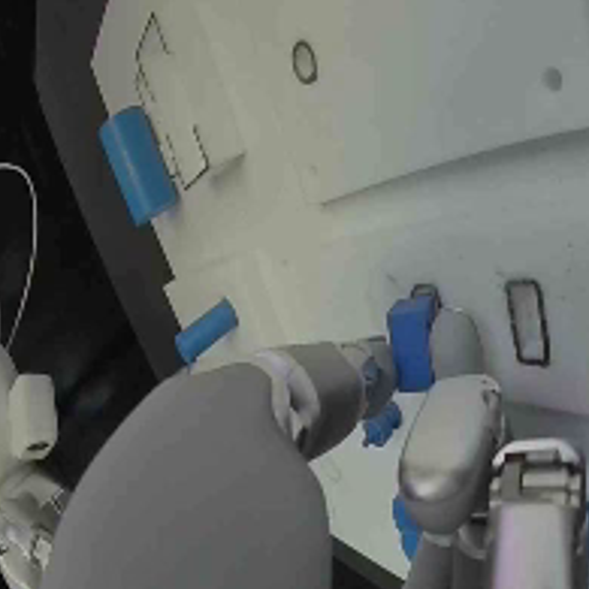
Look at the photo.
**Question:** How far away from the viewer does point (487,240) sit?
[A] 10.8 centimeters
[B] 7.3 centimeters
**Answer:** [A]

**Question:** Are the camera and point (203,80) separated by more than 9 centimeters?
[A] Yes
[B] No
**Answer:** [A]

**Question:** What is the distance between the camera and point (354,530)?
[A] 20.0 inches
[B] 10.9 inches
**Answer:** [B]

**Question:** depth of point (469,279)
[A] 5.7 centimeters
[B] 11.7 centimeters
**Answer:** [B]

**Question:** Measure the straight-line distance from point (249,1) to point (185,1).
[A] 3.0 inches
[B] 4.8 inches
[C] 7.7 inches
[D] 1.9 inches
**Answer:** [D]

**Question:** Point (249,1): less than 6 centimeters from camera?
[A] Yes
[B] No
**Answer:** [B]

